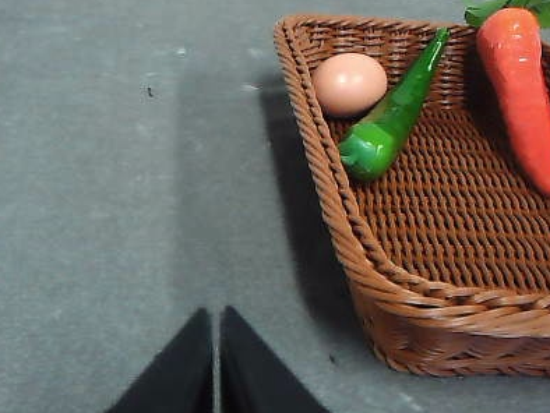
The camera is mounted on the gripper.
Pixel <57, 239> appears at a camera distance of 32.4 cm.
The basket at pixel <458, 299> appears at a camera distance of 22.8 cm.
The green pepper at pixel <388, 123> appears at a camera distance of 38.4 cm.
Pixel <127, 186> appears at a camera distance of 37.2 cm.
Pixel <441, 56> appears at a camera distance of 46.2 cm.
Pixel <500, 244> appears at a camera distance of 35.3 cm.
